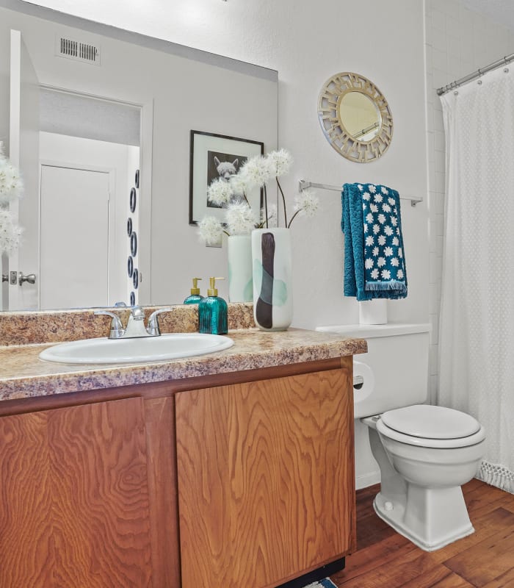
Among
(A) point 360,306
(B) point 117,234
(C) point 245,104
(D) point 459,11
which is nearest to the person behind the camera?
(B) point 117,234

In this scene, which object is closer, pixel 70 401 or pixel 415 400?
pixel 70 401

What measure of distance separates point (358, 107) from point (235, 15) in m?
0.69

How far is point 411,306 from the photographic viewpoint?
83.7 inches

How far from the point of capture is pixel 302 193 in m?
1.69

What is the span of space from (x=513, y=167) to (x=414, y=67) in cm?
76

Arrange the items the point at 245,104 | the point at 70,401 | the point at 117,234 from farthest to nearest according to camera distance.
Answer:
the point at 245,104 → the point at 117,234 → the point at 70,401

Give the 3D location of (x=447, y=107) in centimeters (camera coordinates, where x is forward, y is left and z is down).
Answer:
(214, -100, -98)

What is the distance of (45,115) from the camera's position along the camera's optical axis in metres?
1.26

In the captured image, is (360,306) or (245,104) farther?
(360,306)

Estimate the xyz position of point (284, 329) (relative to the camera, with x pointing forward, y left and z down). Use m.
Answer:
(1.46, -0.10, 0.13)

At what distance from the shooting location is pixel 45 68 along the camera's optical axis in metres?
1.27

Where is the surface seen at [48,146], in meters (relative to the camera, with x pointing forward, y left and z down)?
(1.27, 0.65, -0.46)

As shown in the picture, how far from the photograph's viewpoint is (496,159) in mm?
1921

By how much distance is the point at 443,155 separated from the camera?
2.23m

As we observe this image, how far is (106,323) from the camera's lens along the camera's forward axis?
130 cm

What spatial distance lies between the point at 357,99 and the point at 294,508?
177 cm

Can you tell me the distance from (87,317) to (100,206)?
1.18 ft

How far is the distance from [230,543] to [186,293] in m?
0.80

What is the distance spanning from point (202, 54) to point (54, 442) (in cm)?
141

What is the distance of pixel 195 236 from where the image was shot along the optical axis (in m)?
1.51

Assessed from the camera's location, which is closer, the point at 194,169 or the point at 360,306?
the point at 194,169

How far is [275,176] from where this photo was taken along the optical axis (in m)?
1.58
